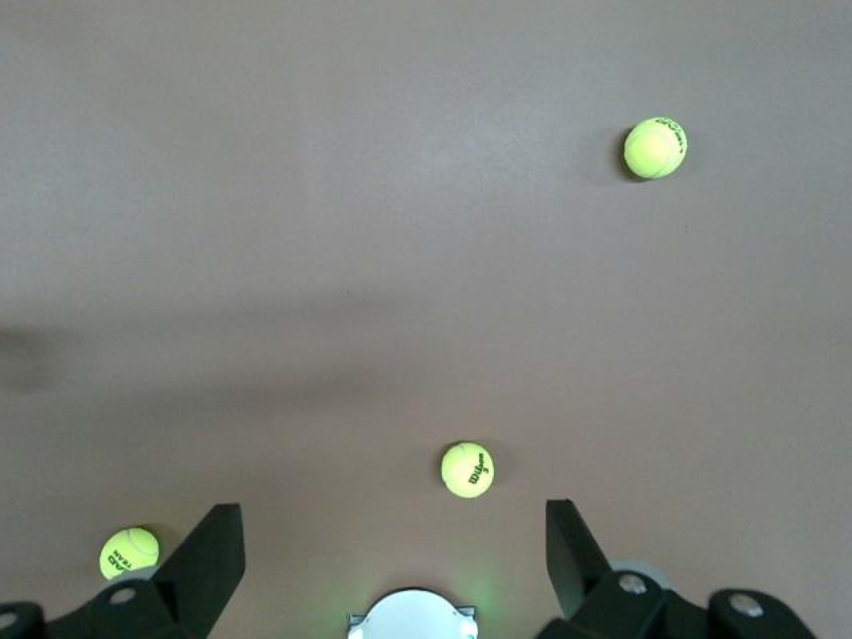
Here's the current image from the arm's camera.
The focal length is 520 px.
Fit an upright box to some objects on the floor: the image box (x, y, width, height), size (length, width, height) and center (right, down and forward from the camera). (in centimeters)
yellow tennis ball: [624, 117, 64, 61], [6.5, 5.7, 5.6], [26.0, -19.6, 59.1] cm
yellow tennis ball: [441, 442, 53, 56], [6.2, 5.9, 5.8], [5.3, 19.0, 67.0] cm

